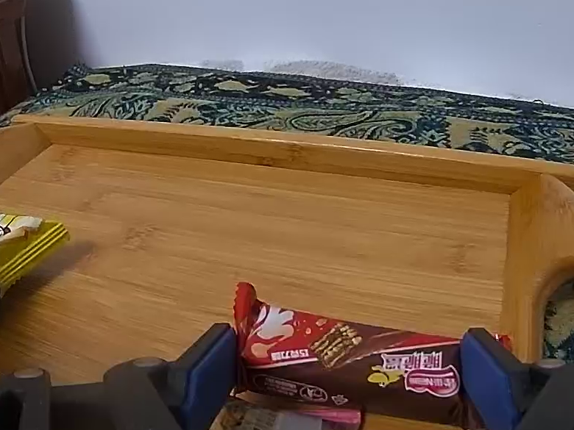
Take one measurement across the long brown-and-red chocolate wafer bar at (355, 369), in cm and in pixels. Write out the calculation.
Real span: about 2.3 cm
Edge pixels: (346, 406), (368, 324)
Span in the image = sqrt((368 - 346)^2 + (406 - 324)^2) = 85 px
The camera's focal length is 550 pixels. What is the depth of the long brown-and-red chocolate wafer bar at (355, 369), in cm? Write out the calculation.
Depth = focal length * real span / span in the image = 550 * 2.3 / 85 = 14.9 cm
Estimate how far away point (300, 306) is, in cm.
20.2
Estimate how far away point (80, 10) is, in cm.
55.7
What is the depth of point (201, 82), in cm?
45.0
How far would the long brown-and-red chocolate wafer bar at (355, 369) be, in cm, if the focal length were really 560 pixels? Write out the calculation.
Depth = focal length * real span / span in the image = 560 * 2.3 / 85 = 15.2 cm
